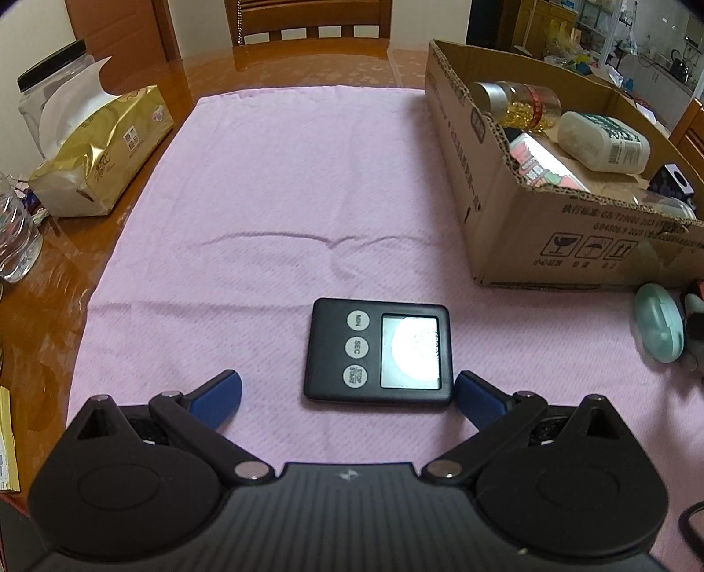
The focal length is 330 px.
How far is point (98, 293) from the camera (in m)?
0.18
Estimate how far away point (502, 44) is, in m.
2.58
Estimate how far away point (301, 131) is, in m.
0.26
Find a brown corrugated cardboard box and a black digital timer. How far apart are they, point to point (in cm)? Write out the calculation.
Brown corrugated cardboard box: at (526, 235), depth ≈ 13.8 cm
Black digital timer: at (370, 352), depth ≈ 15.2 cm
Offset in the image plane ≈ 9.3 cm
Depth offset = 15.2 - 13.8 = 1.4 cm
Distance = √(offset in the image plane² + depth offset²) = √(9.3² + 1.4²) = 9.4 cm
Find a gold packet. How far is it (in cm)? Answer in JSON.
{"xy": [99, 159], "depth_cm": 18.9}
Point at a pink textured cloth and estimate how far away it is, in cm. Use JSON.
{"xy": [282, 199], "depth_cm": 21.4}
